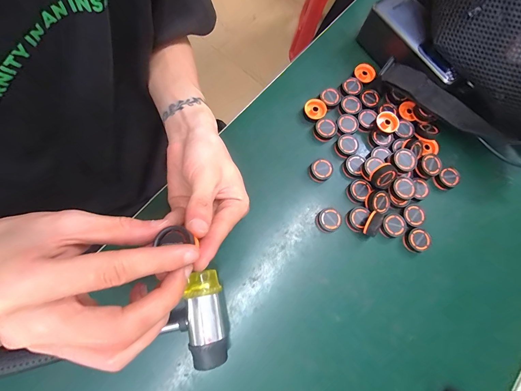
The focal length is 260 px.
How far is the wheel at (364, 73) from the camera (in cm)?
32.6
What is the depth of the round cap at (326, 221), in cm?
28.0
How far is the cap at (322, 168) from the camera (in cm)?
29.6
